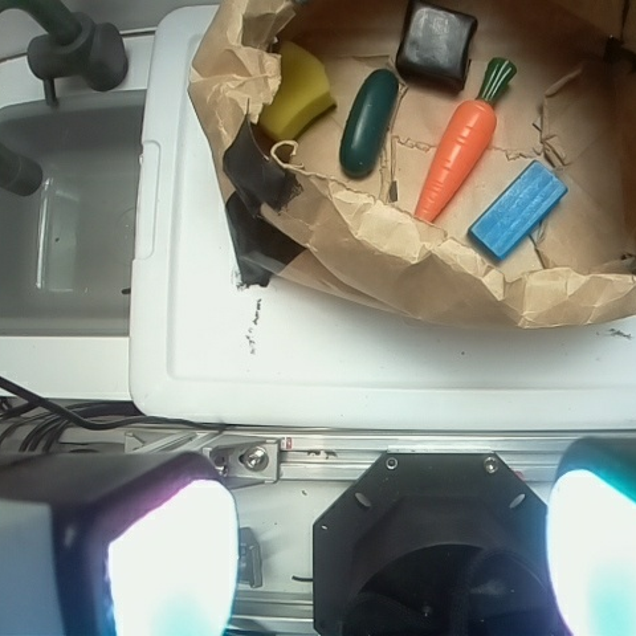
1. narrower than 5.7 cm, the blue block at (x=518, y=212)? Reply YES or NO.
YES
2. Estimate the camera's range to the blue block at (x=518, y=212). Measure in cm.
27.0 cm
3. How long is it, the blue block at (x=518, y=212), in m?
0.062 m
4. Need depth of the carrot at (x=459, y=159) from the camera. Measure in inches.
10.6 in
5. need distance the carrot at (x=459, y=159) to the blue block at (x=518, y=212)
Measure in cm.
5.0 cm
